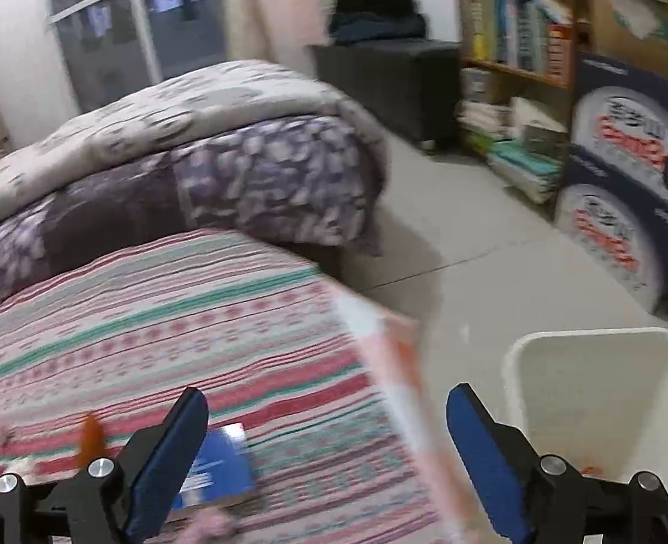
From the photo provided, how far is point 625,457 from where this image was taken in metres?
0.301

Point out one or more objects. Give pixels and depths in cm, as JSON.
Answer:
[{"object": "purple patterned quilt", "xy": [192, 183], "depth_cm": 50.7}, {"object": "small orange scrap", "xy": [91, 436], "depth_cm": 23.2}, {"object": "striped cloth", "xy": [156, 355], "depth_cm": 31.8}, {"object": "blue box", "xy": [218, 468], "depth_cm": 21.1}]

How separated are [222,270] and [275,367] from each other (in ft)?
0.553

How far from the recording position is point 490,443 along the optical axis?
7.9cm

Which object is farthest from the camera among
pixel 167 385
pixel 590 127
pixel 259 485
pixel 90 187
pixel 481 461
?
pixel 590 127

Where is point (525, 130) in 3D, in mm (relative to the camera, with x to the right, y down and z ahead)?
(494, -374, 811)

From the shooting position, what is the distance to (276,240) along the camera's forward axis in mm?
556

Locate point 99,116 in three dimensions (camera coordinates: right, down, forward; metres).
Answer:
(-0.896, -0.619, 1.119)

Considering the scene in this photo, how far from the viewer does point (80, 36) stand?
5.531ft

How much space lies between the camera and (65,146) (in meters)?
0.537

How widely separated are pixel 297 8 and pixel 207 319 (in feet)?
7.647

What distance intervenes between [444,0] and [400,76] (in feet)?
2.123

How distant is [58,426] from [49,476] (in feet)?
0.178

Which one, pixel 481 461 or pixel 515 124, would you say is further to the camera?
pixel 515 124

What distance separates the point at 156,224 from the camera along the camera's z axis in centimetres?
50.3

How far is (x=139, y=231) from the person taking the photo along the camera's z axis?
498 mm

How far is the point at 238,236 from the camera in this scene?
0.487m

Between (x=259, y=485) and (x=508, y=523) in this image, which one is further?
(x=259, y=485)
